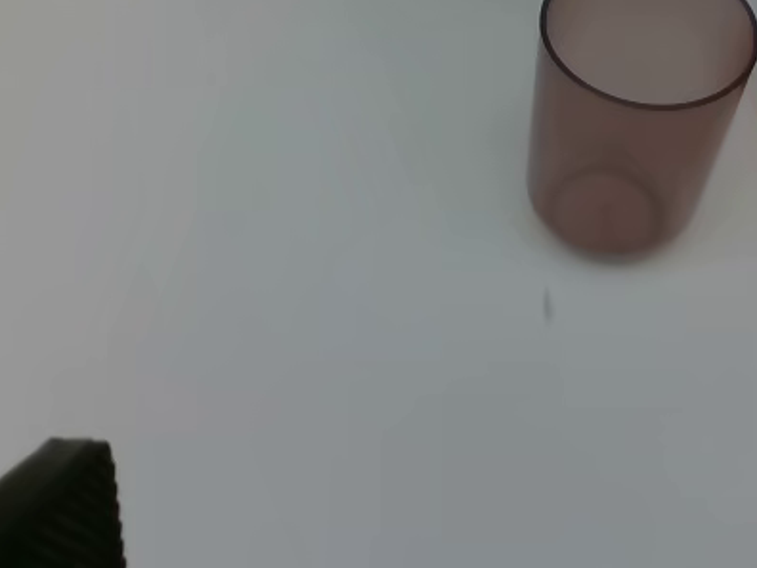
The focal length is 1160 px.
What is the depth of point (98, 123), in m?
0.47
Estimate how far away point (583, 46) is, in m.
0.39
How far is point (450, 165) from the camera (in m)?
0.46
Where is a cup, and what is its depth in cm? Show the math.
Pixel: (647, 37)
Opposite edges: (536, 95), (732, 112)
Apparent size = √((732 - 536)² + (112 - 95)²) = 197 px
Actual size ≈ 6.3 cm
Depth = focal length · actual size / apparent size = 1160 · 6.3 / 197 = 37.1 cm
